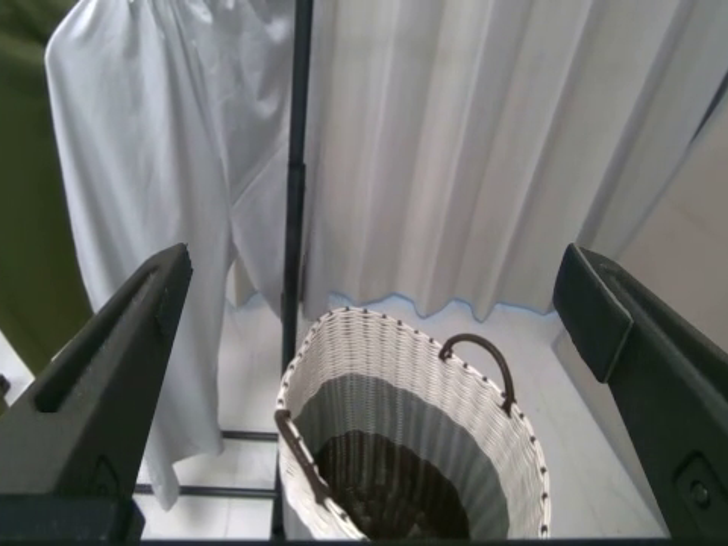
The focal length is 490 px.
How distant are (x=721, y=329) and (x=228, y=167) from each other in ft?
3.439

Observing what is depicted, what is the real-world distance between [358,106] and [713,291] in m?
0.909

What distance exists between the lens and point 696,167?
1.165 metres

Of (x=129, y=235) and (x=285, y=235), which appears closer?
(x=129, y=235)

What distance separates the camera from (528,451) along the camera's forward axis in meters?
0.695

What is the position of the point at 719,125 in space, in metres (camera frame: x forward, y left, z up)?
(1.116, -0.787, 0.328)

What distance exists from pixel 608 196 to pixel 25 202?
1.527 m

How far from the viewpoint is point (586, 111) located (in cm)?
135.8

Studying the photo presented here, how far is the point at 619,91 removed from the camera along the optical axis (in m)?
1.345

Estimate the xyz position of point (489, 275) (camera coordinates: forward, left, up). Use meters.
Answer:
(1.614, -0.402, -0.007)

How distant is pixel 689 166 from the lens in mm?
1191

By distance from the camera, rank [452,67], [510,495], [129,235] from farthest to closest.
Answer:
1. [452,67]
2. [510,495]
3. [129,235]

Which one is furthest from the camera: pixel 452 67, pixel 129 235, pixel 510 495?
pixel 452 67

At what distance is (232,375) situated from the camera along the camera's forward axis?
128.5 cm

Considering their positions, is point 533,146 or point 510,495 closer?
point 510,495

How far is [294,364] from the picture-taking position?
0.815 meters

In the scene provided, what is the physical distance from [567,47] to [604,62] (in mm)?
123

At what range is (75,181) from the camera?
501 millimetres

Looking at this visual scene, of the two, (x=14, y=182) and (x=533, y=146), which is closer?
(x=14, y=182)

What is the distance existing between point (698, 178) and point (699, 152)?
0.061 meters

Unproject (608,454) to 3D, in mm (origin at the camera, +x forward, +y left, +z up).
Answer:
(1298, -635, -471)

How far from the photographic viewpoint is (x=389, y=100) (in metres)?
1.238

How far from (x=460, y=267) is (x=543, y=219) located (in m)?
0.295
